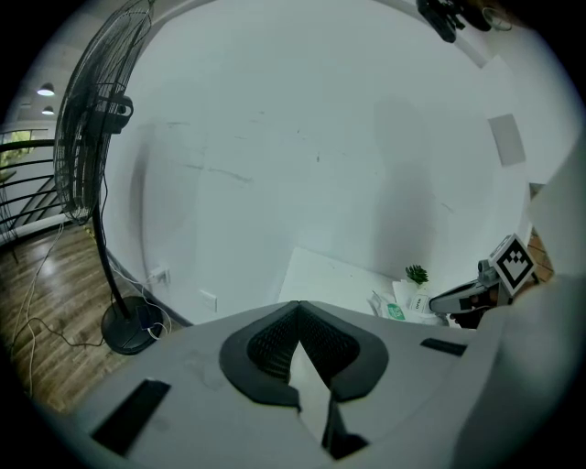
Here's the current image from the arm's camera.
Comparing pixel (x=335, y=278) with pixel (x=263, y=355), the nearer to the camera is pixel (x=263, y=355).
Comparing pixel (x=263, y=321) and pixel (x=383, y=235), the smaller distance from the camera belongs to pixel (x=263, y=321).
Pixel (x=289, y=258) lies at roughly 16.0 in from the camera.
In camera coordinates, pixel (x=417, y=205) has a depth of 12.9 in.
The distance from the camera to pixel (x=239, y=237) is 16.0 in.
